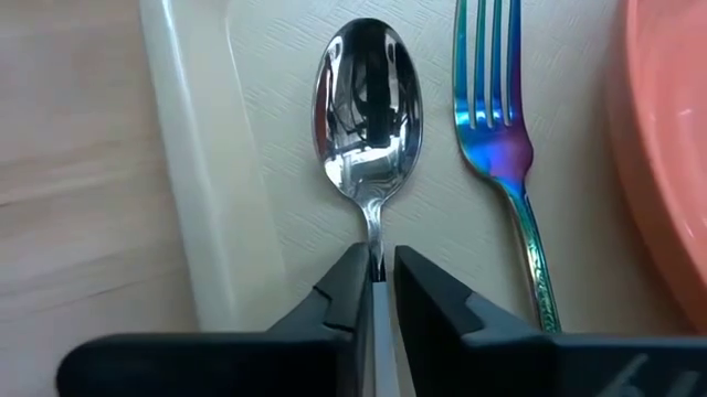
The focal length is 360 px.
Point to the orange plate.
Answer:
(668,165)

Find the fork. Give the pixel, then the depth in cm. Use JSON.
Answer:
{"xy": [499, 143], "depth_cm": 12.5}

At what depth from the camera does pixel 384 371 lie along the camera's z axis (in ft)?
0.334

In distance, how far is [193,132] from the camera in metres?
0.110

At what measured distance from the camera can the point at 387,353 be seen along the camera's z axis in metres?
0.103

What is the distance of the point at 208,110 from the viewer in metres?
0.113

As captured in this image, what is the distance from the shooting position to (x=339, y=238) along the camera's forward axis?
4.41 inches

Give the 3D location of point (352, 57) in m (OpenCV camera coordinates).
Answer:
(-0.001, -0.046, 0.115)

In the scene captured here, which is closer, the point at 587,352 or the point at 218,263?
the point at 587,352

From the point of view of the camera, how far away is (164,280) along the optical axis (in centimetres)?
10.5

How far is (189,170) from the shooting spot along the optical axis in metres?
0.108

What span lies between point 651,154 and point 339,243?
9.2 cm

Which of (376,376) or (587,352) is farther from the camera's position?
(376,376)

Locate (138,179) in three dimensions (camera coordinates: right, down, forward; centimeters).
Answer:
(-6.8, -0.7, 11.2)

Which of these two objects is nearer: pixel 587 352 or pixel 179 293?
pixel 587 352

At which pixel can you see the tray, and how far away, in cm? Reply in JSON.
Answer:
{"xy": [199, 189], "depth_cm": 10.7}

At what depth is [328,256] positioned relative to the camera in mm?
110

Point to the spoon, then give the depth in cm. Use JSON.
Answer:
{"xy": [368, 105], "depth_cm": 11.4}

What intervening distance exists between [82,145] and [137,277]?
4.8 cm

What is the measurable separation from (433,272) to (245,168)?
0.067 meters

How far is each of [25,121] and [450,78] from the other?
5.66 inches
